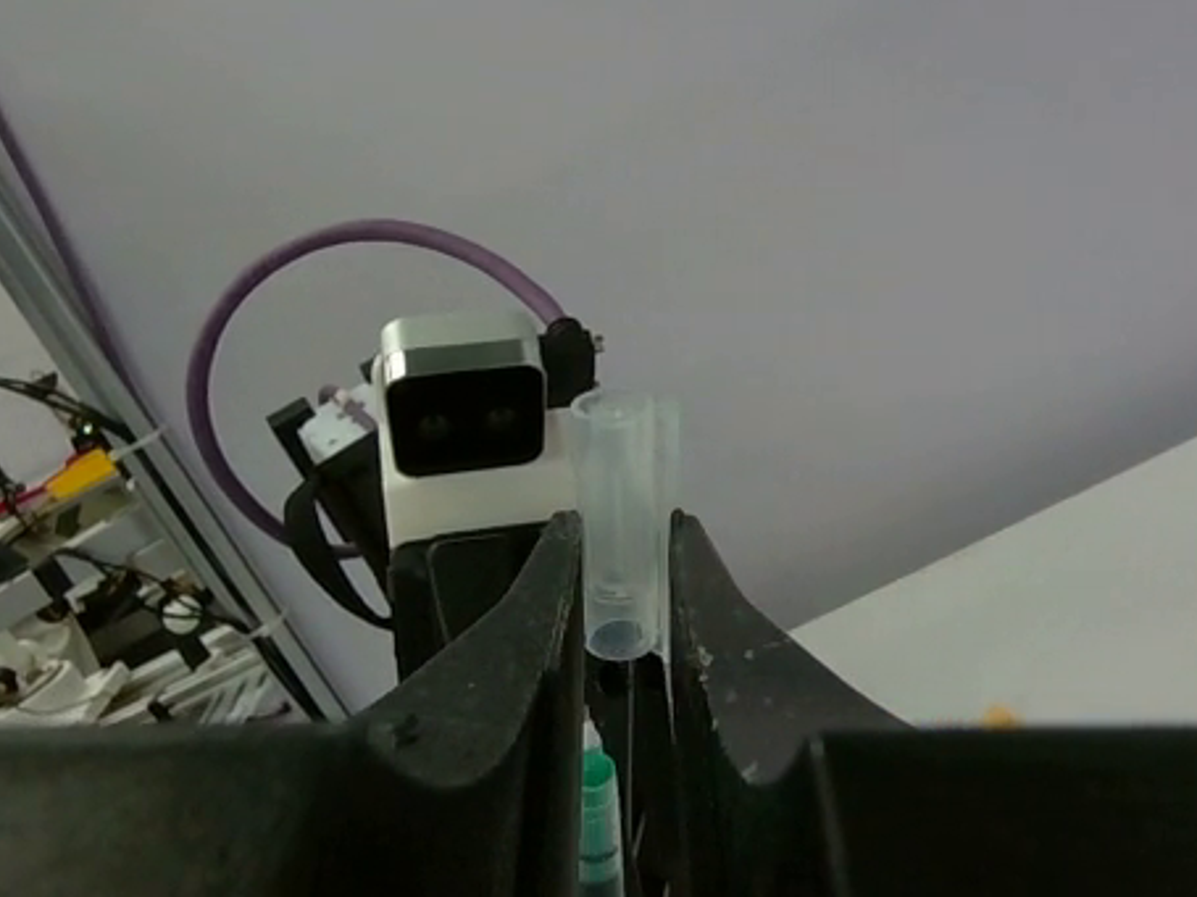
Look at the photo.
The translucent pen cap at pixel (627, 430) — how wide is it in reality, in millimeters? 12
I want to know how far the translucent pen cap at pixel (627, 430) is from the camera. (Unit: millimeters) 141
